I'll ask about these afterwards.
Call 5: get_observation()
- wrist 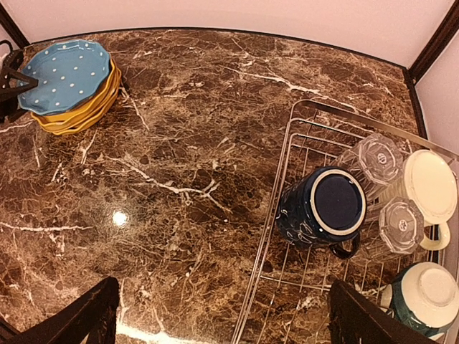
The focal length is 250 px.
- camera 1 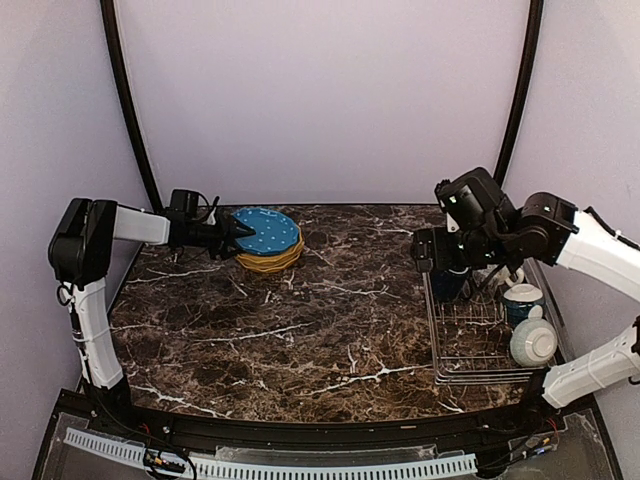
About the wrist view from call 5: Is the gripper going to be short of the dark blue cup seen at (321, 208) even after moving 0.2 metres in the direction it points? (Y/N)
N
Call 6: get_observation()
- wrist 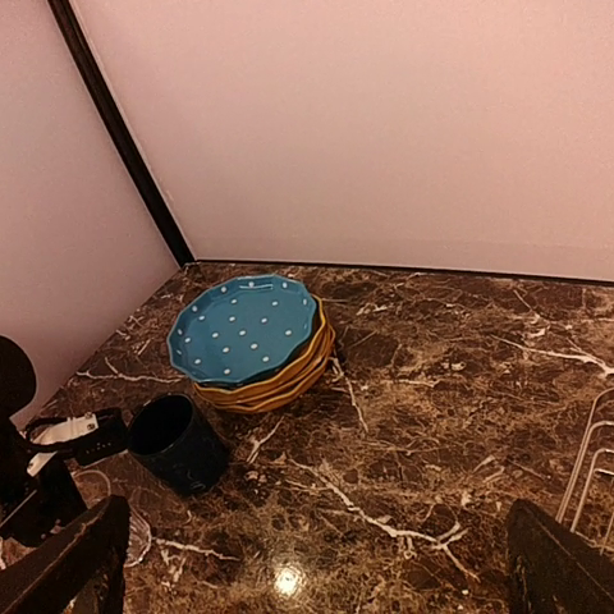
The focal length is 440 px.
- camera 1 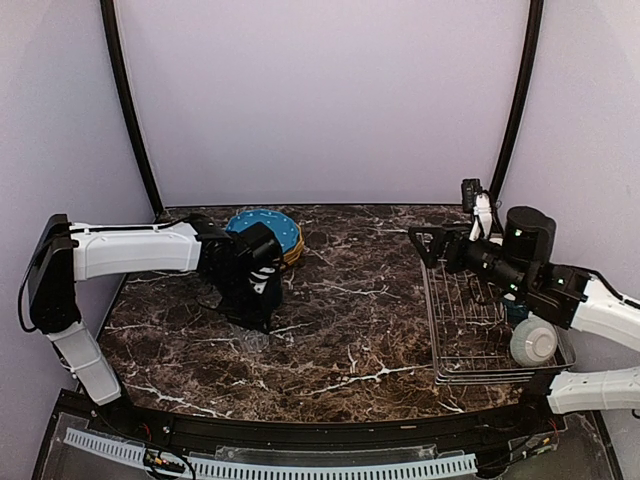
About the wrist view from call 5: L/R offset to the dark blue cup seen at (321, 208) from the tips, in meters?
0.096 metres right, approximately.
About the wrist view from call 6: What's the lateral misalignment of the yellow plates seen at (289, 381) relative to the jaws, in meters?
It comes to 0.031 metres left.
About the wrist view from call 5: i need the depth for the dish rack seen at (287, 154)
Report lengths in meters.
Roughly 0.369 metres.
